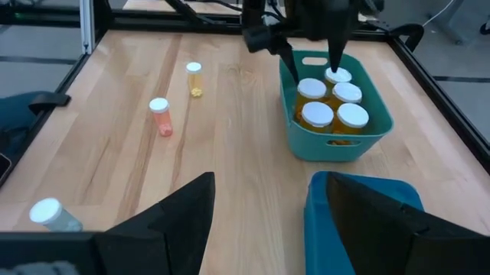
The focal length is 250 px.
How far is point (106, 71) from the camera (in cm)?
49.9
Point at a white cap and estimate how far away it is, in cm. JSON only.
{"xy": [353, 114], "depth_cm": 36.1}
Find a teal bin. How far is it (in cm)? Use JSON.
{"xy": [310, 147], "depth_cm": 35.2}
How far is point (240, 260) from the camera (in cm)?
28.8
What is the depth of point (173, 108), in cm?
44.3
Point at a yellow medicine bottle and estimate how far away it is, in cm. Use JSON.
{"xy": [193, 68], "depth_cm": 42.3}
